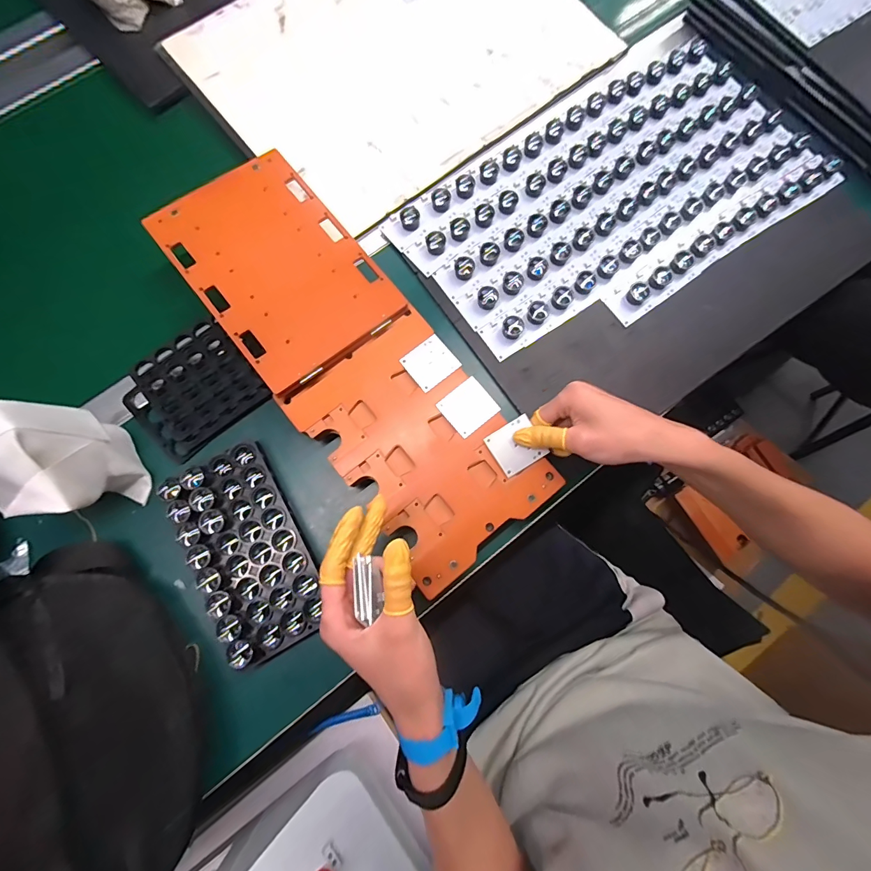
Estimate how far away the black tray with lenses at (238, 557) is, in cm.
38.7
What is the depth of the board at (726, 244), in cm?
47.2
